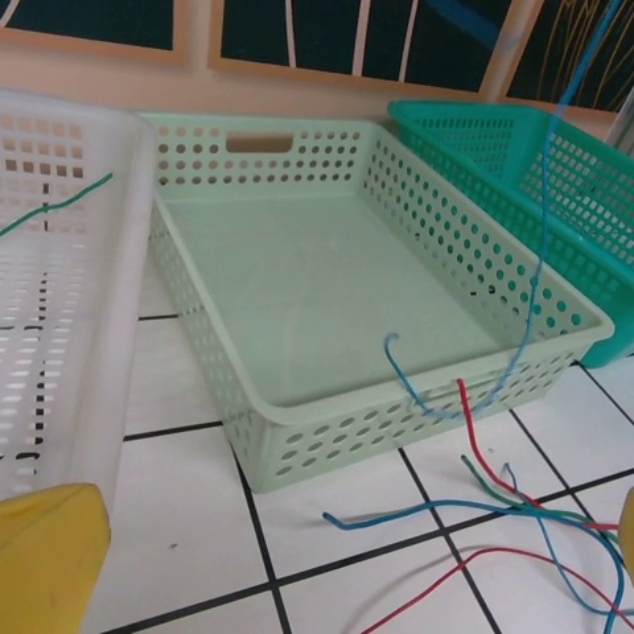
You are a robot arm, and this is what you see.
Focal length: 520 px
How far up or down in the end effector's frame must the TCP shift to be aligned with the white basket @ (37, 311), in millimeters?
In the tool frame, the vertical correction needed to align with the white basket @ (37, 311) is 74 mm down.

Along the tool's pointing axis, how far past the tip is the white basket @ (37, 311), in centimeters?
The approach depth from the fingertips to the white basket @ (37, 311) is about 23.7 cm.

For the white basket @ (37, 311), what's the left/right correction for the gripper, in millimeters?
The TCP must translate sideways to align with the white basket @ (37, 311), by 212 mm to the left.

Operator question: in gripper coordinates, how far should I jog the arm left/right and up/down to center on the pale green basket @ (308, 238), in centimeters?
To line the gripper up with the pale green basket @ (308, 238) in its own frame, it should move 4.9 cm to the left and 7.7 cm down.

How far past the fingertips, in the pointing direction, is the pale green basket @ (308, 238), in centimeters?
The forward distance from the fingertips along the approach axis to the pale green basket @ (308, 238) is 40.3 cm.

